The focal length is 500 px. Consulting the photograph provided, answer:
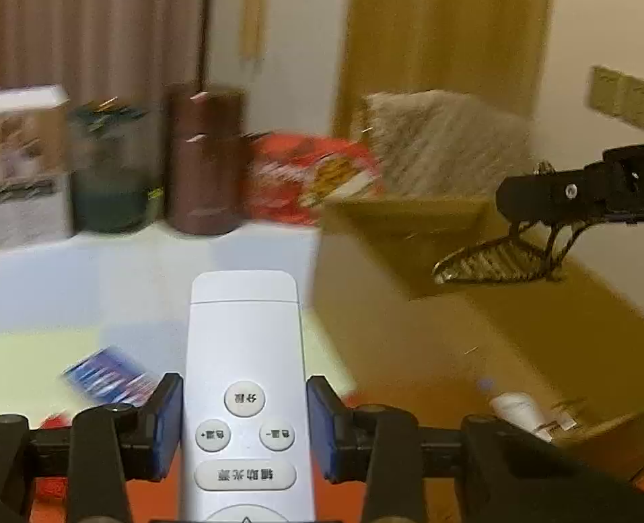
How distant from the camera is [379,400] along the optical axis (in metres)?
0.39

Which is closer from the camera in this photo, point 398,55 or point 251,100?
point 398,55

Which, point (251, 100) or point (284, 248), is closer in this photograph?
point (284, 248)

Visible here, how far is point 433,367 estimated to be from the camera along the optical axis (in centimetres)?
31.5

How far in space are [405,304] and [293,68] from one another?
71.4 cm

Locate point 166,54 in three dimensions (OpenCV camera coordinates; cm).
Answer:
(-46.7, -65.0, 141.7)

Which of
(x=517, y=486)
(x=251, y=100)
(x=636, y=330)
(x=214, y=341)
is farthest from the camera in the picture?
(x=251, y=100)

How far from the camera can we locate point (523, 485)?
70 mm

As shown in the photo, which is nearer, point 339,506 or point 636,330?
point 339,506

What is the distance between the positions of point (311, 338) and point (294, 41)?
64.3cm

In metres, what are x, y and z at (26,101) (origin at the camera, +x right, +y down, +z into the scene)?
(-0.343, -0.193, 0.499)

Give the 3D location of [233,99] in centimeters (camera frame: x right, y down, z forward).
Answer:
(-10.9, -20.6, 60.8)

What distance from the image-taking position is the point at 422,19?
79.9 cm

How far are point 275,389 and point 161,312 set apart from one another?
38.8cm

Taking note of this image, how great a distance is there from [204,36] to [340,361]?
1.25 meters

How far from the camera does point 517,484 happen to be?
70 mm

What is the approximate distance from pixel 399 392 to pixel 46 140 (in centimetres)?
47.6

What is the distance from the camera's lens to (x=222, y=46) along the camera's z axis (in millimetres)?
1267

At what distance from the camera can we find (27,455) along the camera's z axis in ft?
0.26

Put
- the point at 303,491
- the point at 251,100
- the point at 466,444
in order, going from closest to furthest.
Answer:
the point at 466,444 → the point at 303,491 → the point at 251,100

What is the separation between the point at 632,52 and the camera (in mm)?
778

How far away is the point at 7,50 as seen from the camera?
116.9 cm

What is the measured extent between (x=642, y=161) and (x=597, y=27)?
963 mm
